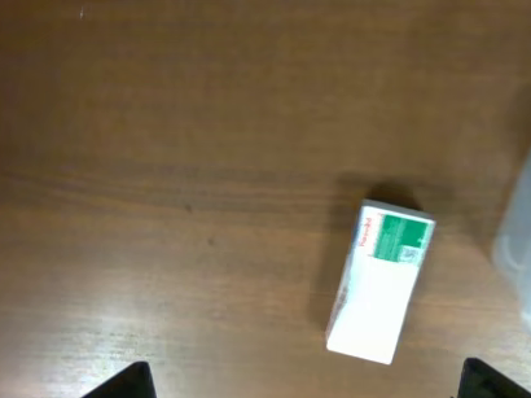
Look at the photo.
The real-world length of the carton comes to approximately 12cm.
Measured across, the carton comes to 5cm.
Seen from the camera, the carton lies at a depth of 31cm.
